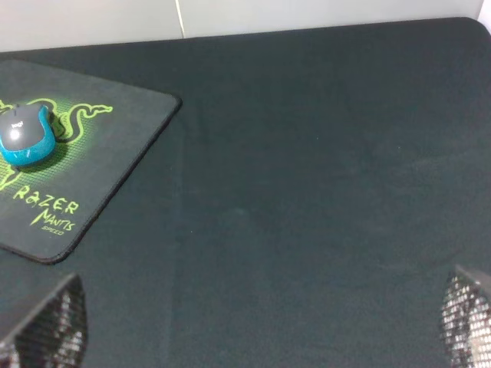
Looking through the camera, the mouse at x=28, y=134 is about 18.9 inches away.
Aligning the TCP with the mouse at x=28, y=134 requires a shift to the left.
